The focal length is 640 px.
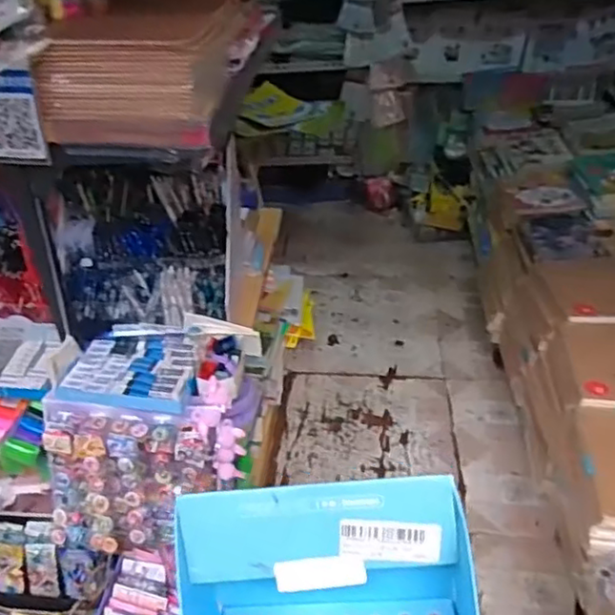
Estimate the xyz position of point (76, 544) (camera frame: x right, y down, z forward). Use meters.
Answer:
(-0.423, 0.436, 1.102)

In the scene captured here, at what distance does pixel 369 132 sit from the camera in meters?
2.475

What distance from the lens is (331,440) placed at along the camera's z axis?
1629 mm

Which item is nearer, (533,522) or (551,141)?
(533,522)

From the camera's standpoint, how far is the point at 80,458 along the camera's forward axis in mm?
1061

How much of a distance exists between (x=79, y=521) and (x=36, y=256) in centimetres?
48.1

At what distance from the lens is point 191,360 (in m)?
1.127

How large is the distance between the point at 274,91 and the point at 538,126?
2.827ft

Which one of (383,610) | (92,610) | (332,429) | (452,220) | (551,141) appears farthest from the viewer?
(452,220)

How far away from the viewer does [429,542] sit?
357 millimetres

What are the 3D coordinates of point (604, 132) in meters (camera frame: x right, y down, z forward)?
(0.856, -0.504, 2.056)

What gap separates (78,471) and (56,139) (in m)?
0.559

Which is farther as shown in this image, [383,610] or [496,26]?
[496,26]

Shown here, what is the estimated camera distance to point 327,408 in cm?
172.4

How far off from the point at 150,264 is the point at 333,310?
980 millimetres

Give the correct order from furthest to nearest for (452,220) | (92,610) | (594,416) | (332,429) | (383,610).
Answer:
(452,220) > (332,429) > (594,416) > (92,610) > (383,610)

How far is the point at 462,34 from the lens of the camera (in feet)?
8.021

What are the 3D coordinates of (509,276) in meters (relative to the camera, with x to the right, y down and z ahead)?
(0.535, -0.078, 1.829)

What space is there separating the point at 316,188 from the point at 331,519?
2389mm

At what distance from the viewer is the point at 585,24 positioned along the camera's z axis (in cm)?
233.9

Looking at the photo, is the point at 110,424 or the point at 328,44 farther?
the point at 328,44

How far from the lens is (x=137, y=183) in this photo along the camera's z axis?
1161 mm

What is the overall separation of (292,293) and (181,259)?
62.5 centimetres
